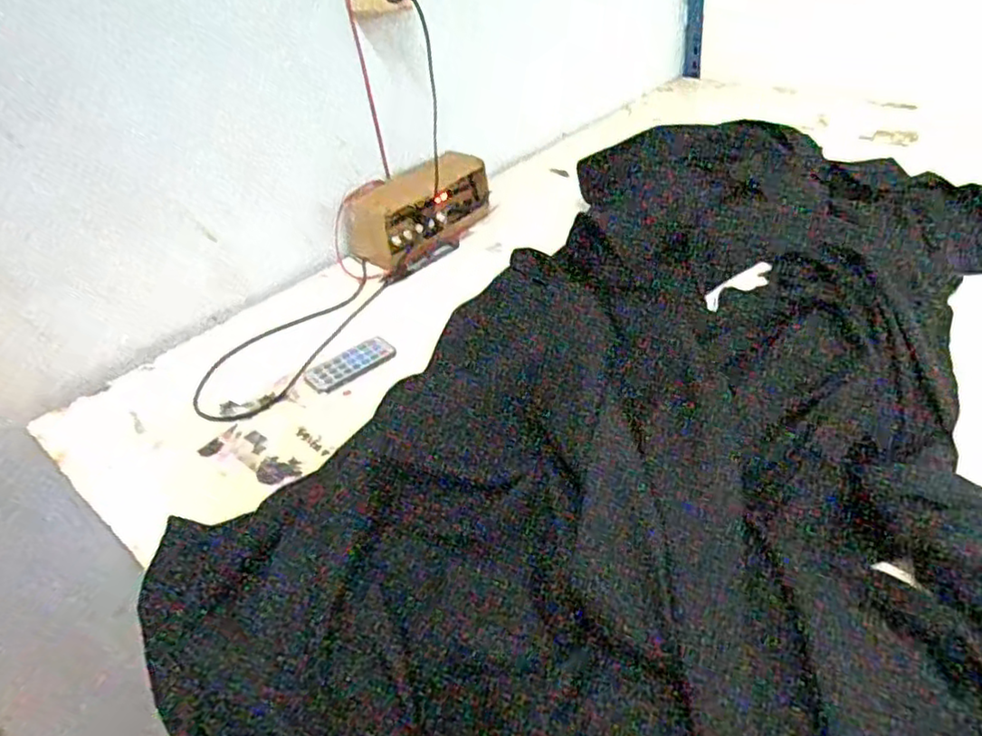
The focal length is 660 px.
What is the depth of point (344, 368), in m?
0.64
